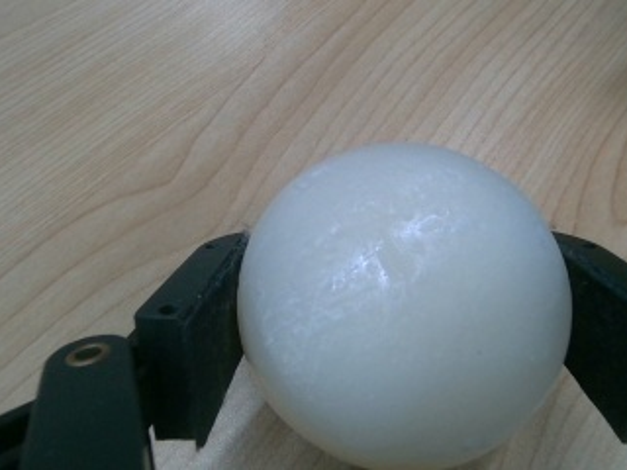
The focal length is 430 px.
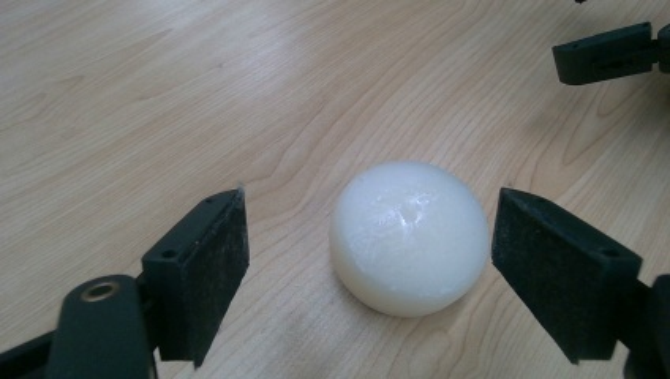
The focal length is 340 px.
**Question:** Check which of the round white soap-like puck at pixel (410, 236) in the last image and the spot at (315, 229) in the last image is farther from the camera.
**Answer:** spot at (315, 229) in the last image

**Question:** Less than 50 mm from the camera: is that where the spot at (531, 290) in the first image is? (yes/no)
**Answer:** No

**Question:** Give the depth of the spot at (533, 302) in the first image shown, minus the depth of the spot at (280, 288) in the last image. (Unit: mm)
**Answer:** -92

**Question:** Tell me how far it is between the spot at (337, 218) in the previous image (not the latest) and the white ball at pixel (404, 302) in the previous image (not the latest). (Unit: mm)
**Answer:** 19

